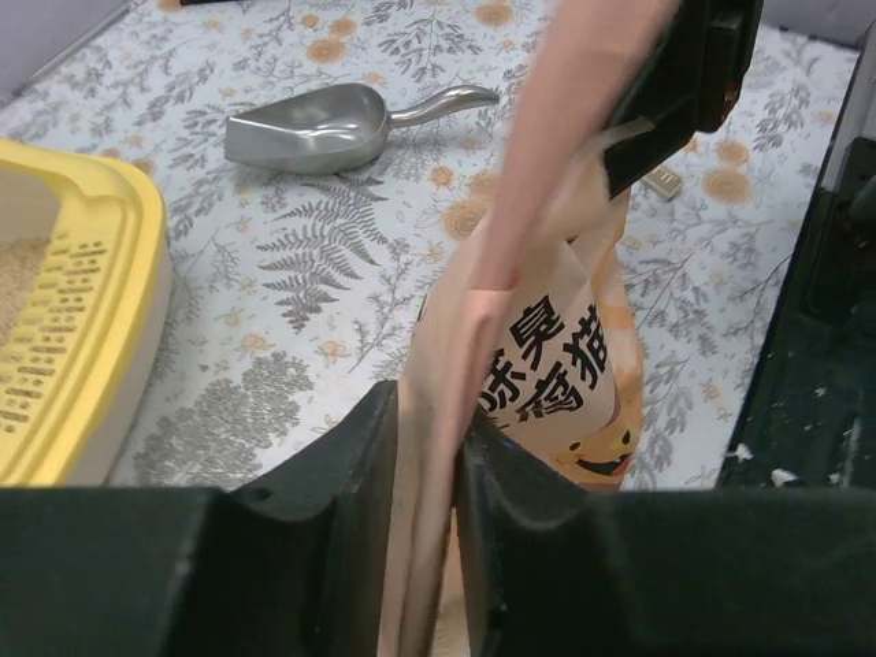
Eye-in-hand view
> From the camera's own point of view, is the bag at [589, 368] toward its left or right?
right
> Which way must the camera pan, right or left, for the bag at [589, 368] to leave the frame without ever passing the middle?
left
